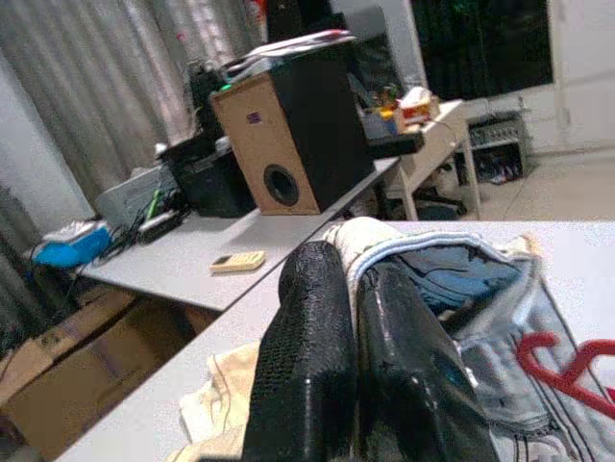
(1) Distance between the spot at (307, 105) and the remote at (238, 261) please
Give it in centimetres. Don't guess: give 'n/a' if it isn't shown.
Solution: About 36.2 cm.
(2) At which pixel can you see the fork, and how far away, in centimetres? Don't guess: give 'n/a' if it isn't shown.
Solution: n/a
